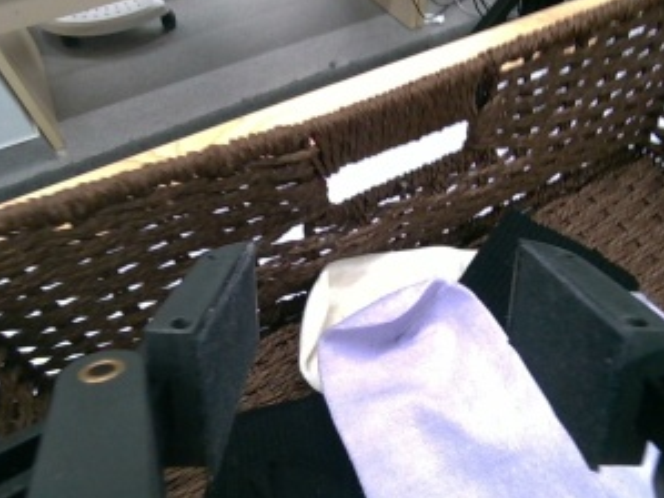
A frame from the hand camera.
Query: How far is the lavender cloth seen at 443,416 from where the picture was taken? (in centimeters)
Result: It's 19.1 cm away.
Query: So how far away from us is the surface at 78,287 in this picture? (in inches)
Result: Roughly 7.4 in.
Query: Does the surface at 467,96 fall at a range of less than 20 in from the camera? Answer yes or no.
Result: yes
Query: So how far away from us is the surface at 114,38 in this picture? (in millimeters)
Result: Looks like 1701 mm.
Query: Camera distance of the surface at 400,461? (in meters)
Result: Depth: 0.183 m.
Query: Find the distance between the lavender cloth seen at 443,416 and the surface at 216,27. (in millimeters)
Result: Estimated: 1791 mm.
